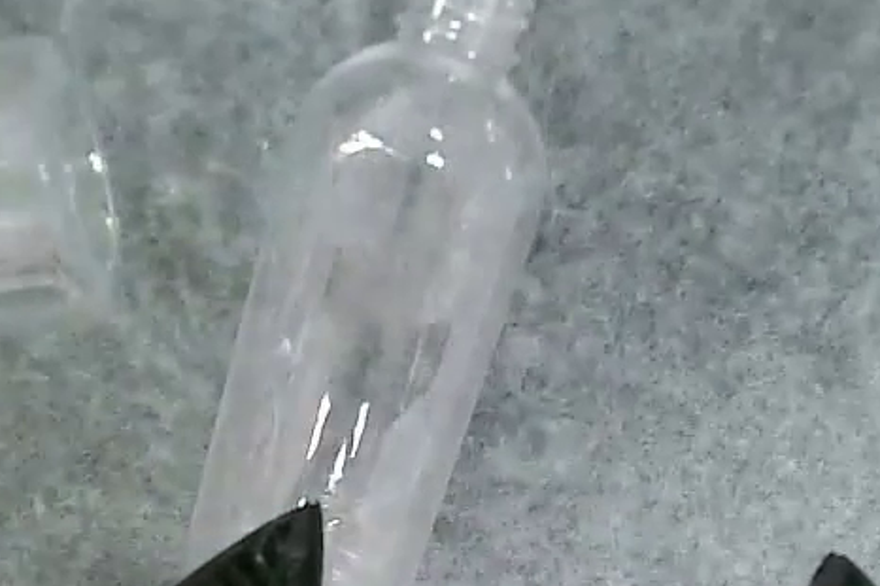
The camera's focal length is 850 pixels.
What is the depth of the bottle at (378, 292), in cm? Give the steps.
Physical size: about 4.9 cm
Edges: (261, 252), (497, 334)
Apparent size = sqrt((497 - 261)^2 + (334 - 252)^2) = 250 px
Distance = focal length * physical size / apparent size = 850 * 4.9 / 250 = 16.7 cm
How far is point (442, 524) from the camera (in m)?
0.18
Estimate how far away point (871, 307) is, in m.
0.18
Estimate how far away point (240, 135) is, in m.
0.15
